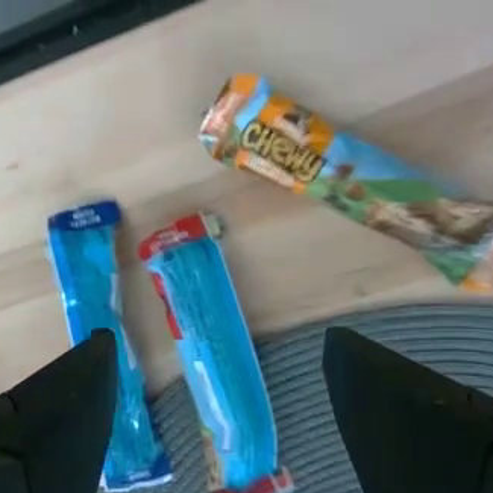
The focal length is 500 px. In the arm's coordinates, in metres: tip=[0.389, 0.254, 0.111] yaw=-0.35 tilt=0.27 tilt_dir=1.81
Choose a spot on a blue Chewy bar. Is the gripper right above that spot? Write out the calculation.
Blue Chewy bar: at (82, 226)
Spot straight below the gripper: (248, 275)
Offset right in the picture ~ -0.071 m
Offset up in the picture ~ 0.021 m
Picture right, in the arm's axes = (cos(yaw), sin(yaw)) = (cos(-0.35), sin(-0.35)) = (0.939, -0.343)
Picture up, in the arm's axes = (-sin(yaw), cos(yaw)) = (0.343, 0.939)
Move = offset right * picture right + offset up * picture up = -0.071 * (0.939, -0.343) + 0.021 * (0.343, 0.939) = (-0.059, 0.044) m
Goal = tip + move = (0.389, 0.254) + (-0.059, 0.044) = (0.330, 0.298) m
Length of the move = sqrt((-0.059)**2 + 0.044**2) = 0.074 m
Lined up (within 0.02 m)? 0.074 >= 0.02, so no
